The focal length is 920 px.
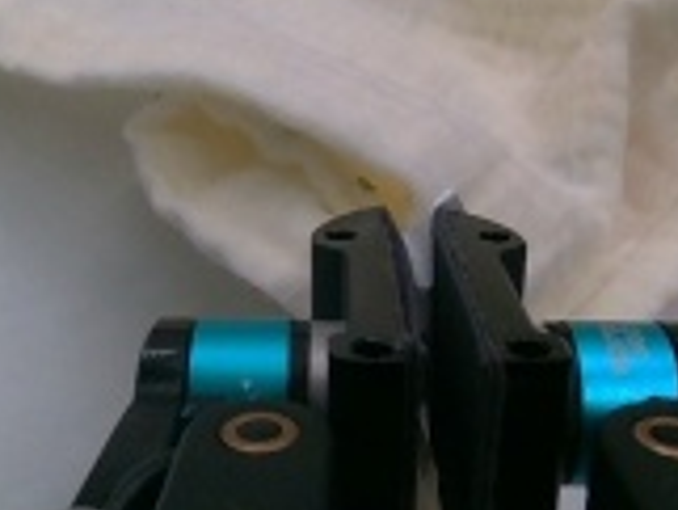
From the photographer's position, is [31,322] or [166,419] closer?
[166,419]

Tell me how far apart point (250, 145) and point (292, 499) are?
0.10m

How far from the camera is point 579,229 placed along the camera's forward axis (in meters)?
0.14

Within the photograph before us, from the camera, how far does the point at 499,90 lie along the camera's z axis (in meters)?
0.17

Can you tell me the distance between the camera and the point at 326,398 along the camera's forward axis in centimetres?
8.4

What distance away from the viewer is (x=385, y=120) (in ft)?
0.47

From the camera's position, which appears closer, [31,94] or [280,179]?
[280,179]

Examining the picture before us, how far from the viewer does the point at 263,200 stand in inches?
5.53

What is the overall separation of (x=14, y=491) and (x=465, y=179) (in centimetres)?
8.2

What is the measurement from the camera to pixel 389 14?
0.17m

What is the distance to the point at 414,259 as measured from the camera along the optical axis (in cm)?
12.0

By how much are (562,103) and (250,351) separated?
94mm

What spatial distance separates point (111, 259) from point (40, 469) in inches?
1.46

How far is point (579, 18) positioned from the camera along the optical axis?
6.69 inches

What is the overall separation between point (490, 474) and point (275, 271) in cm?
5.4

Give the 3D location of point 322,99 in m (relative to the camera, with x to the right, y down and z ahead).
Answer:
(-0.003, -0.025, 0.145)

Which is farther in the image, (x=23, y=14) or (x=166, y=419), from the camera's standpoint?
(x=23, y=14)

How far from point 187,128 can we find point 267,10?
31 millimetres

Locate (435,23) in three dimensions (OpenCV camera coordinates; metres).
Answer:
(0.018, -0.044, 0.175)

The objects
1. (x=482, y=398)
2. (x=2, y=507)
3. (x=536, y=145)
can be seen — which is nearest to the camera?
(x=482, y=398)

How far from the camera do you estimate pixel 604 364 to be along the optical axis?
3.25 inches

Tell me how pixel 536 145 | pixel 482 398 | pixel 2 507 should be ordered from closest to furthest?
pixel 482 398
pixel 2 507
pixel 536 145

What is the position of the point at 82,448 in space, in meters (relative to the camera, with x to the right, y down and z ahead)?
(-0.039, 0.030, 0.139)
